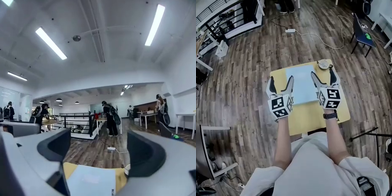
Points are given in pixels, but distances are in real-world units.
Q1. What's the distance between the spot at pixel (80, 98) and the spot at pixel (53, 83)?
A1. approx. 2.78 m

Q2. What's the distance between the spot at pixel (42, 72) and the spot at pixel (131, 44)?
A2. approx. 5.20 m

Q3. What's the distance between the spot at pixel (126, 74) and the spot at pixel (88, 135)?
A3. approx. 3.24 m

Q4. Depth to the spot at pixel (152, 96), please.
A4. approx. 3.68 m

